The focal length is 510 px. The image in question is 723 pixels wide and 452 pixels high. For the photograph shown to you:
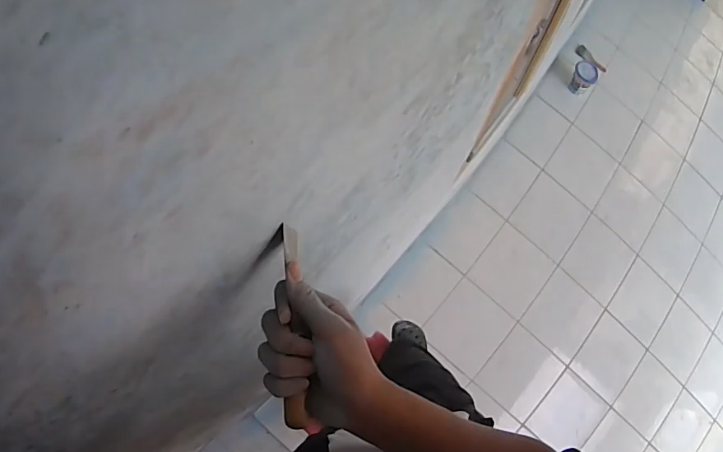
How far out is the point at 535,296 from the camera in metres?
2.072

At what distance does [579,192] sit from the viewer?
214.4cm

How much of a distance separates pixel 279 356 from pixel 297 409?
48 mm

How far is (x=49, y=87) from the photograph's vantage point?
0.373 feet

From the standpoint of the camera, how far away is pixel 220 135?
0.717 ft

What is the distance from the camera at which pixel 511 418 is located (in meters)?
1.933

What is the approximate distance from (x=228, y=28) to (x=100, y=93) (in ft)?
0.182

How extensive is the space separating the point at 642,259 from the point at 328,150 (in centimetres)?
224.0

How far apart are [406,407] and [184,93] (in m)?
0.317

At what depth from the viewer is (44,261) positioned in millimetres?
166

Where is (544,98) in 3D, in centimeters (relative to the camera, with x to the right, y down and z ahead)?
(87.6, -57.1, 222.0)

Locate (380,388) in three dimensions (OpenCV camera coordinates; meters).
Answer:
(0.018, 0.128, 0.390)

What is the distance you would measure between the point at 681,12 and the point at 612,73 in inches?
32.82

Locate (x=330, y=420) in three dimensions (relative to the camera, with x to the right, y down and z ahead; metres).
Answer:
(-0.021, 0.161, 0.398)

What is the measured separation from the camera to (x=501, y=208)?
6.964 ft

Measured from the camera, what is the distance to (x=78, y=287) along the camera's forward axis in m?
0.203

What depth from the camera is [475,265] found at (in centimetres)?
209.2
